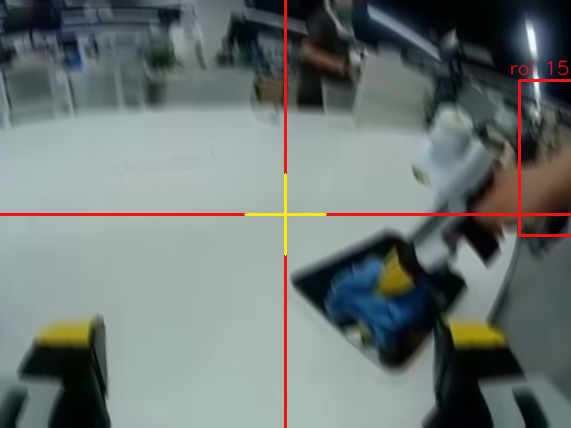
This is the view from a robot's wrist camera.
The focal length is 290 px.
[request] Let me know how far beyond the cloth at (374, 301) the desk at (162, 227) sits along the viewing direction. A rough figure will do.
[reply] 12 cm
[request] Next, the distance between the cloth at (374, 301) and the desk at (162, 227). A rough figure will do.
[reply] 31 cm
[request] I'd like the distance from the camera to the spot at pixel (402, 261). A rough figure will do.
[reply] 28 cm
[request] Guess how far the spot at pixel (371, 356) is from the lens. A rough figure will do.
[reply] 26 cm
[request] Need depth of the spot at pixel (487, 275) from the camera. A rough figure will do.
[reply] 43 cm
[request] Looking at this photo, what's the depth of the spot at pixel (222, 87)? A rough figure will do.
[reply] 196 cm
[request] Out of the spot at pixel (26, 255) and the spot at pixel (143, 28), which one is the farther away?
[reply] the spot at pixel (143, 28)
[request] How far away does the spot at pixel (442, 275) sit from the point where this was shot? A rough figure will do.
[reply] 40 cm
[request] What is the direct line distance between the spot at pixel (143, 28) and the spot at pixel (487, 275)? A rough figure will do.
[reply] 571 cm
